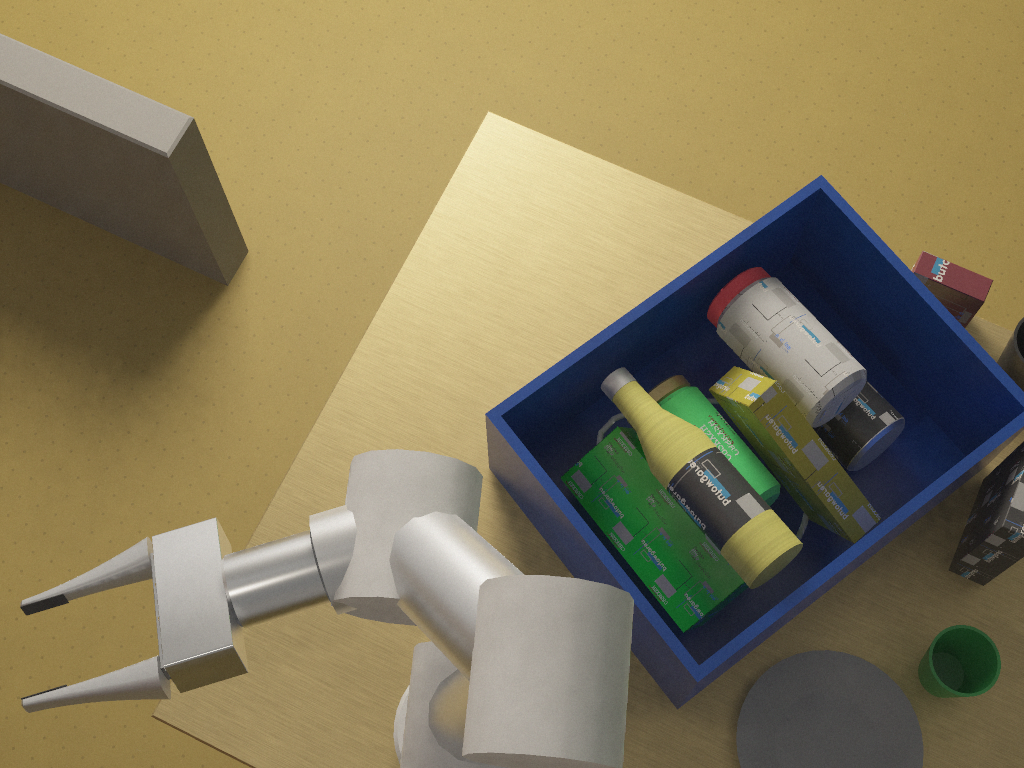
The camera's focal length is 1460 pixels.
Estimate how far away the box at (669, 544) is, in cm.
136.1
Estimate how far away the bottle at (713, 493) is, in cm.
132.5
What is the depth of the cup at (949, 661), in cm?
129.6
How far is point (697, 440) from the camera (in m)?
1.307
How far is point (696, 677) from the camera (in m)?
1.235
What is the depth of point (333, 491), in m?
1.469
